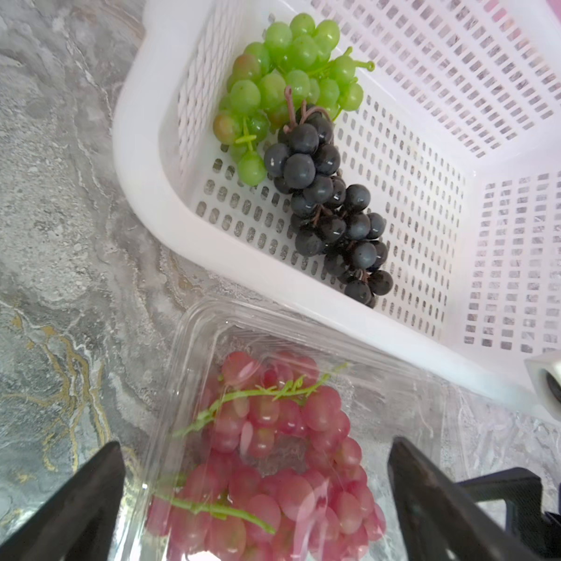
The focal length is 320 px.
Operator: State the lateral offset of the white basket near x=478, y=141 with respect to the gripper tips.
a) right 230 mm
b) left 230 mm
Robot: a
Operator: Should the jaws be shifted right to match up with the container near x=393, y=398?
a) Yes
b) No
Robot: a
Operator: Would the hand remain short of the container near x=393, y=398 following a 60 mm forward move along its axis?
a) Yes
b) No
Robot: a
